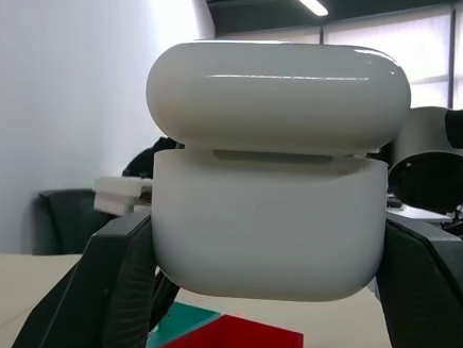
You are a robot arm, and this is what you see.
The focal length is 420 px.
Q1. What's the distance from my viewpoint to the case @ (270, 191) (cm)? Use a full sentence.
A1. The case @ (270, 191) appears at a camera distance of 8.6 centimeters.

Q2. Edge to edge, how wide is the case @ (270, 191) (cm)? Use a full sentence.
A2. To fit around the case @ (270, 191), the fingers should spread 4.9 centimeters.

